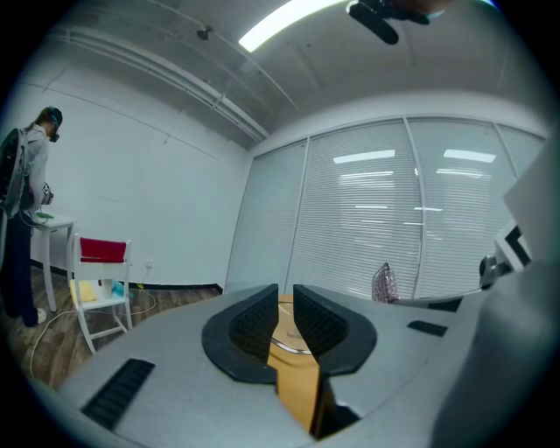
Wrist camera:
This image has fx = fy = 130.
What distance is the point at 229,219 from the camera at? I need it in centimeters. roughly 203.7 cm
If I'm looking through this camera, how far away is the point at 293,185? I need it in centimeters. roughly 150.3 cm
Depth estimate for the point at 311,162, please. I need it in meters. roughly 1.420 m
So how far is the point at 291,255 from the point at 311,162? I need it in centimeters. roughly 106.5 cm
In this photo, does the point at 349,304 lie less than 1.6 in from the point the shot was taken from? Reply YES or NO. NO
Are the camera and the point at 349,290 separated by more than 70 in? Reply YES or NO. NO
